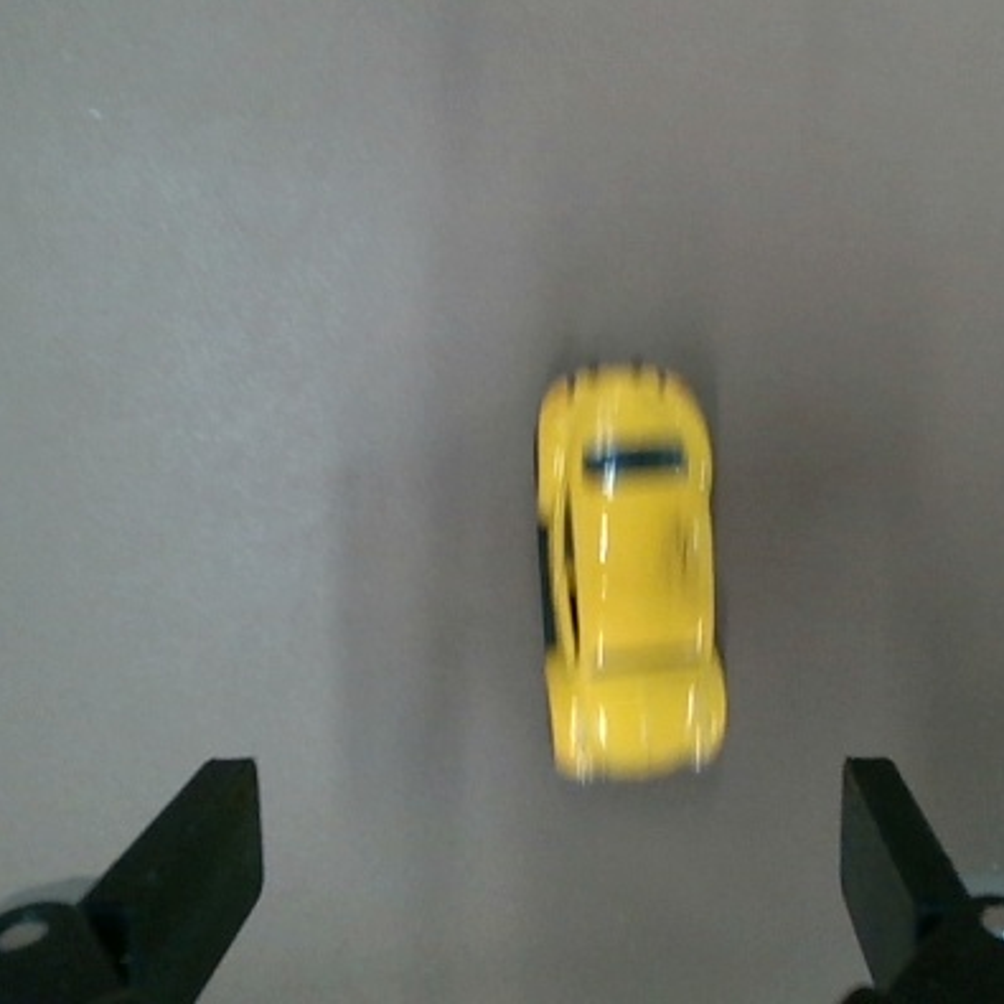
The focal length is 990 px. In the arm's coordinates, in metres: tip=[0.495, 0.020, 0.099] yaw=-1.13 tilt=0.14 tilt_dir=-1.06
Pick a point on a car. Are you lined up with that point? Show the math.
Car: pixel (629, 611)
Going straight down, the gripper lands at: (523, 605)
Error right in the picture ≈ 0.023 m
Error up in the picture ≈ 0.010 m
Picture right, in the arm's axes = (cos(yaw), sin(yaw)) = (cos(-1.13), sin(-1.13)) = (0.427, -0.904)
Picture up, in the arm's axes = (-sin(yaw), cos(yaw)) = (0.904, 0.427)
Move = error right * picture right + error up * picture up = 0.023 * (0.427, -0.904) + 0.010 * (0.904, 0.427) = (0.019, -0.017) m
New position = tip + move = (0.495, 0.020) + (0.019, -0.017) = (0.514, 0.003) m
Length of the move = sqrt(0.019^2 + (-0.017)^2) = 0.025 m
Lined up (within 0.02 m)? 0.025 >= 0.02, so no
